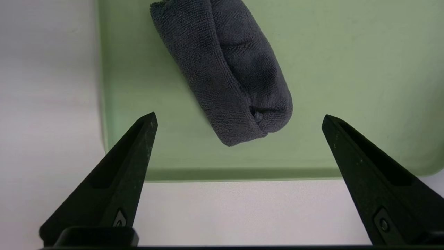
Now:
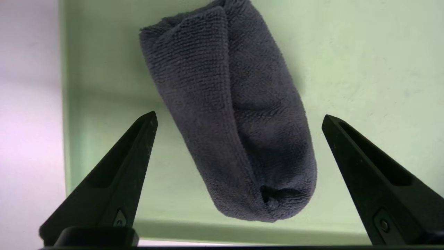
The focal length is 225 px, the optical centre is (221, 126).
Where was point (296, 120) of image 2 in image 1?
[265, 51]
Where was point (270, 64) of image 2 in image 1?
[240, 14]
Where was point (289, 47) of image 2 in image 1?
[257, 12]
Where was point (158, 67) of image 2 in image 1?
[166, 24]
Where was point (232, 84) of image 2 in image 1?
[217, 27]
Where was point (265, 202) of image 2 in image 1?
[253, 115]
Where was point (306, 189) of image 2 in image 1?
[283, 107]
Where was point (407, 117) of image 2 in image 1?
[360, 59]
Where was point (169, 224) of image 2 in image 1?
[185, 172]
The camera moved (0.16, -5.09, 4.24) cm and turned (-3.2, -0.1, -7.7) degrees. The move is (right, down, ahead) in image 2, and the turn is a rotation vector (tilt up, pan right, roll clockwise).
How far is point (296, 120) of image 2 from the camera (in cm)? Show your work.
Match in image 1: (265, 51)
Lens distortion: small
Without the rotation = (265, 51) rotated by (3.2, 0.1, 7.7) degrees = (277, 44)
Shift in y = 44 − 120 = -76 px
Pixels from centre = 44 − 126 = -82 px
Depth = (focal length × move down − pixels from centre × move ahead) / shift = (225 × (-5.09) − (-82) × 4.24) / (-76) = (-1145.25 − (-347.68)) / (-76) = -797.57 / (-76) = 10.5 cm
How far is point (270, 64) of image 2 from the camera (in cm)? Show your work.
Match in image 1: (240, 14)
Lens distortion: small
Without the rotation = (240, 14) rotated by (3.2, 0.1, 7.7) degrees = (257, 2)
Shift in y = 2 − 64 = -62 px
Pixels from centre = 2 − 126 = -124 px
Depth = (focal length × move down − pixels from centre × move ahead) / shift = (225 × (-5.09) − (-124) × 4.24) / (-62) = (-1145.25 − (-525.76)) / (-62) = -619.49 / (-62) = 10.0 cm
